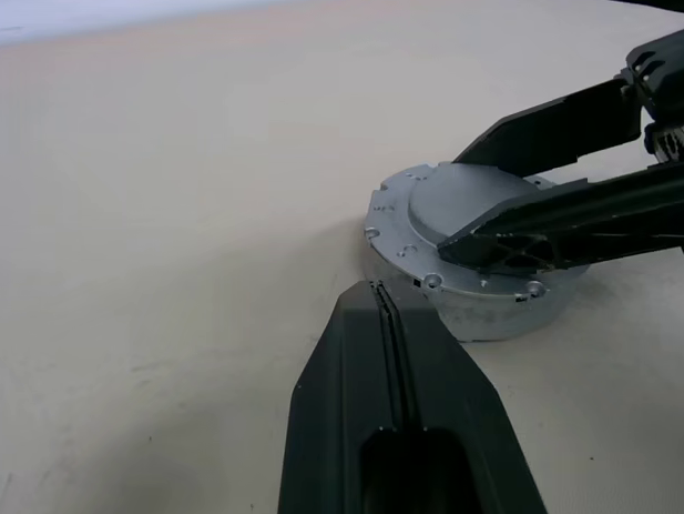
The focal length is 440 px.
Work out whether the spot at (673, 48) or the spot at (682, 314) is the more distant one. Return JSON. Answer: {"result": "spot at (682, 314)"}
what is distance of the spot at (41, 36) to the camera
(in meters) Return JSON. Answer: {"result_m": 0.445}
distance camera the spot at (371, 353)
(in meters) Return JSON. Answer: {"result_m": 0.068}
